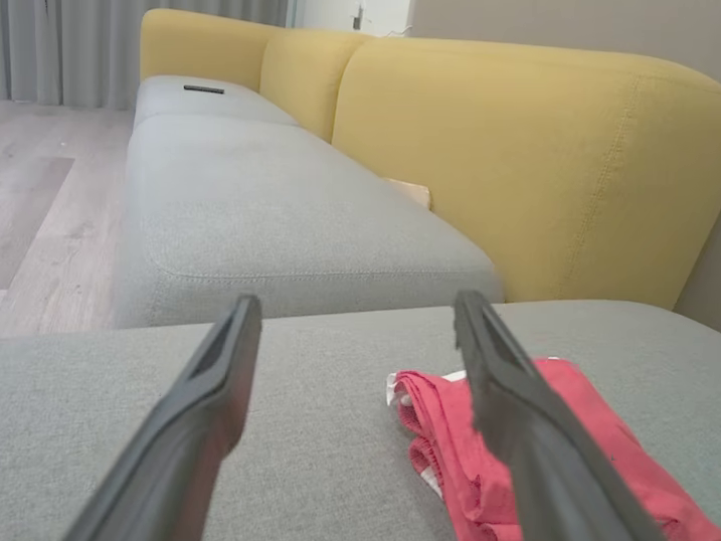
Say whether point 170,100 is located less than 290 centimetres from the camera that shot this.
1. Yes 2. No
1

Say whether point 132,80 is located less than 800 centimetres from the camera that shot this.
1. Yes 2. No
1

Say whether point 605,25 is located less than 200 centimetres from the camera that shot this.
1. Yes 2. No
1

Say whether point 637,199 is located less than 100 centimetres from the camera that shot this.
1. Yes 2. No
1

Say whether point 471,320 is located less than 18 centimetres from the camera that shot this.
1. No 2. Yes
2

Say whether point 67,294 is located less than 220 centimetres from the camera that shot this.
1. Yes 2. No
1

